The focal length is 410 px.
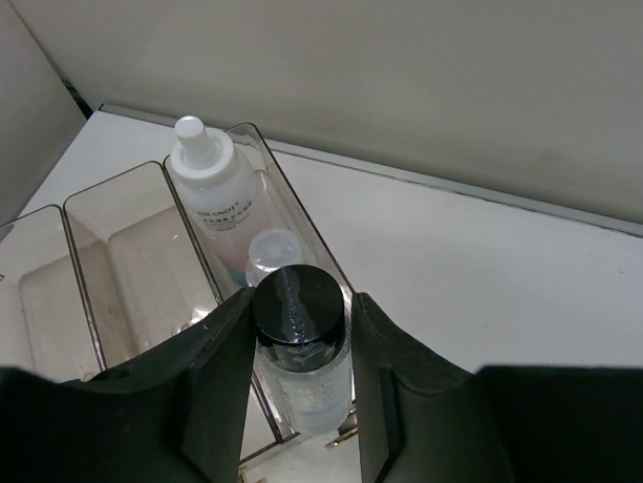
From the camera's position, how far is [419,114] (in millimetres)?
328

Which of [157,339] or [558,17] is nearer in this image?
[558,17]

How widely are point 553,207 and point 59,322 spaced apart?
41.2 cm

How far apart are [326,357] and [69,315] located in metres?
0.28

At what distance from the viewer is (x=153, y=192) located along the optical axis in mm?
335

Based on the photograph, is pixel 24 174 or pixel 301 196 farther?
pixel 24 174

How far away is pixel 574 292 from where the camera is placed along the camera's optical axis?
305 millimetres

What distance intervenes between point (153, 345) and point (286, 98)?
0.762 ft

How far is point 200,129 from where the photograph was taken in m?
0.20

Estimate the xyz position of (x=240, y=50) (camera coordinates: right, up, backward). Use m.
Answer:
(-0.065, 0.154, -0.333)

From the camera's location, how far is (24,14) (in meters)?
0.38

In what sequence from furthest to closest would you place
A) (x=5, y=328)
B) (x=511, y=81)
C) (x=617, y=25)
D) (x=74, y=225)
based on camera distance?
(x=5, y=328), (x=74, y=225), (x=511, y=81), (x=617, y=25)

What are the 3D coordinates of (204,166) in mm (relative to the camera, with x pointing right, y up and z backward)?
(-59, 38, -206)

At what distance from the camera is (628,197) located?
325 mm

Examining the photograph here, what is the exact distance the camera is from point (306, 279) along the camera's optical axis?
0.435 ft

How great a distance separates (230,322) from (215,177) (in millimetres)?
117

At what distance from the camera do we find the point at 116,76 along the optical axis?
0.41 m
